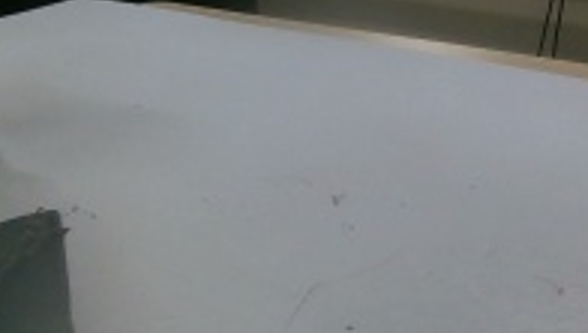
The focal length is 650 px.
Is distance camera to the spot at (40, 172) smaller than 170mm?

No

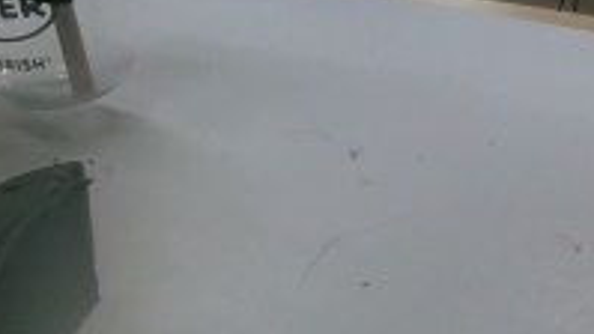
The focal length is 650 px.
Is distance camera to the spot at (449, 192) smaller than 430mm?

Yes

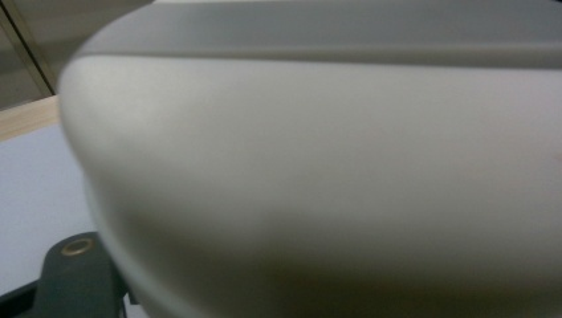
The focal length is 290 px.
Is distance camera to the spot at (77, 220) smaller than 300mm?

Yes

